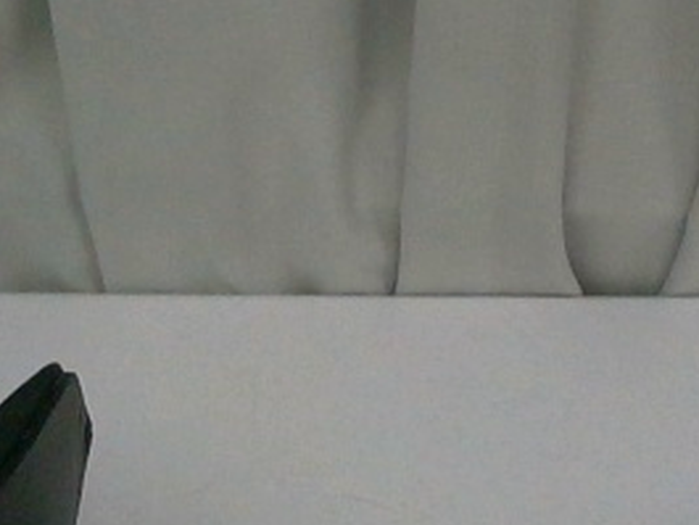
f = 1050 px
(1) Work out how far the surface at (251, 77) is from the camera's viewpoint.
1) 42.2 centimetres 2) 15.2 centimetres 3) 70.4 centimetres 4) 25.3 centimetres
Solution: 1)
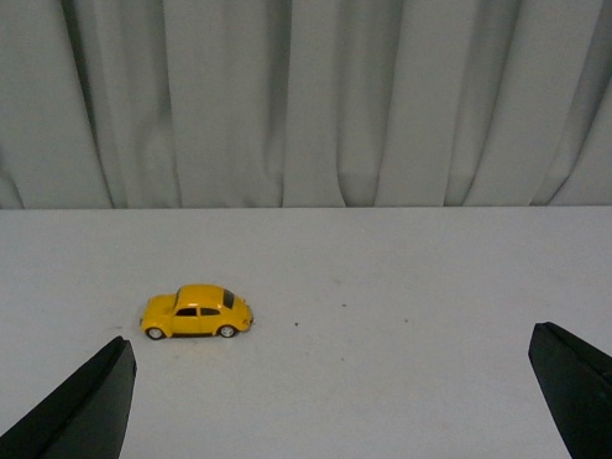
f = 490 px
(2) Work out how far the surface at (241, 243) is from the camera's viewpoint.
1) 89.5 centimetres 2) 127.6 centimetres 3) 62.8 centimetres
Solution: 3)
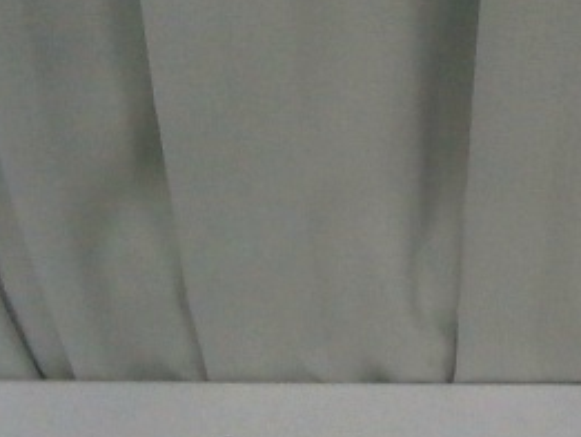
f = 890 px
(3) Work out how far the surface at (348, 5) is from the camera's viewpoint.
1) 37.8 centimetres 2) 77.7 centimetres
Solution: 1)
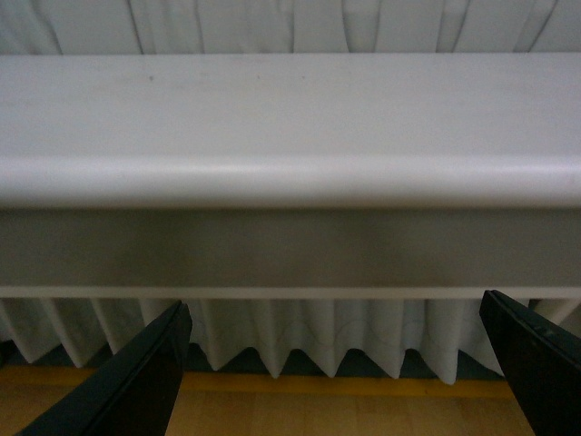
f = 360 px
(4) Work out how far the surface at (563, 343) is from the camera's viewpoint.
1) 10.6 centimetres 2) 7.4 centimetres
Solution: 2)
